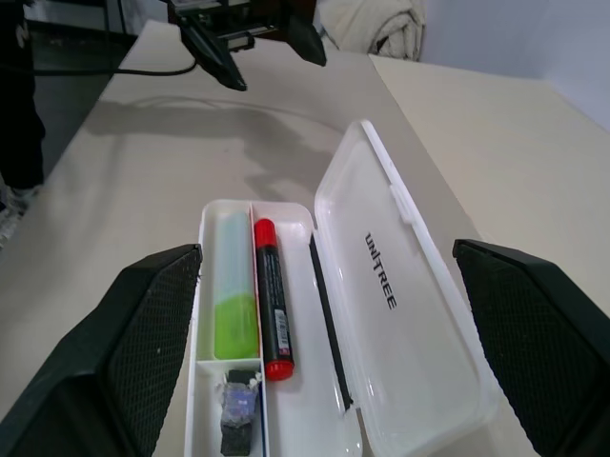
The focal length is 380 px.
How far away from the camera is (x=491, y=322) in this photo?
8.4 centimetres

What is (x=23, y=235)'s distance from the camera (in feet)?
0.827

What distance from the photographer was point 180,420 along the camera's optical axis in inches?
7.74

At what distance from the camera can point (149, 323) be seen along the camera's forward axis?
0.225 ft

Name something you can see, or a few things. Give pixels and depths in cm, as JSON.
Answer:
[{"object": "green-capped marker", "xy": [235, 298], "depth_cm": 22.6}, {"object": "red marker", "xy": [271, 296], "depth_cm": 23.3}]

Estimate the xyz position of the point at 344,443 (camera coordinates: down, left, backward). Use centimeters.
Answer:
(11.1, -2.3, -19.4)

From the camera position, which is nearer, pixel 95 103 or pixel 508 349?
pixel 508 349

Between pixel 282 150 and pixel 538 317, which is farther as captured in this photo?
pixel 282 150

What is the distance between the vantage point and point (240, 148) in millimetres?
379

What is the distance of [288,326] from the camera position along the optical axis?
0.736ft

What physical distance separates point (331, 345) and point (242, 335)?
0.187 feet

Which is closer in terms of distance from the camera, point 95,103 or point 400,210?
point 400,210

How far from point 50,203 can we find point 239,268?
158 millimetres

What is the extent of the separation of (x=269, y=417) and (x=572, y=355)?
0.172 m

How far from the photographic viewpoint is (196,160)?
35.1 cm

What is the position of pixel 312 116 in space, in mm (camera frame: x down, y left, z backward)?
(-137, -14, -454)

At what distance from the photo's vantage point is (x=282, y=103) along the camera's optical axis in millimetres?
464

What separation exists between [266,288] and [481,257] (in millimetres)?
164
